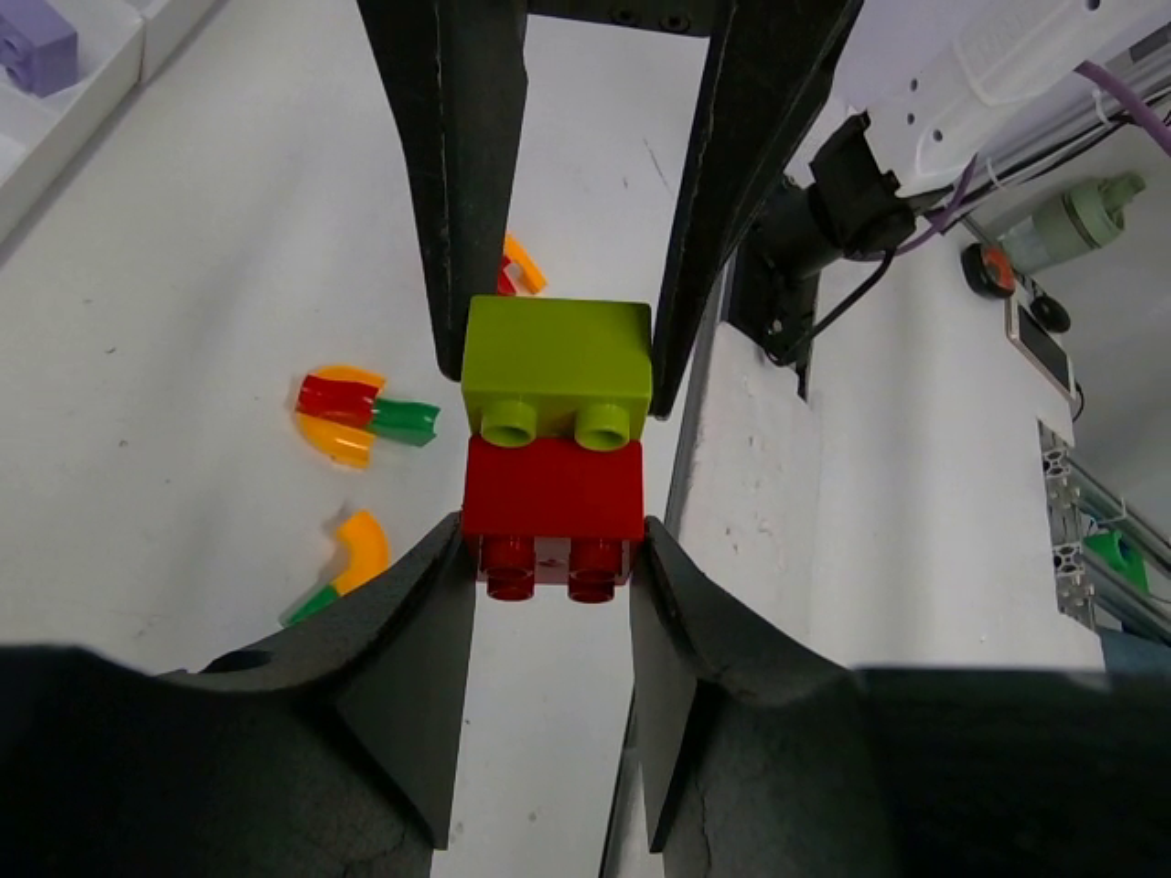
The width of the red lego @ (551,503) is 3.1 centimetres.
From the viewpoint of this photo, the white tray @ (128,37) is 30.9 centimetres away.
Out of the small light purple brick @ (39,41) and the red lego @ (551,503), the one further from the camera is the small light purple brick.
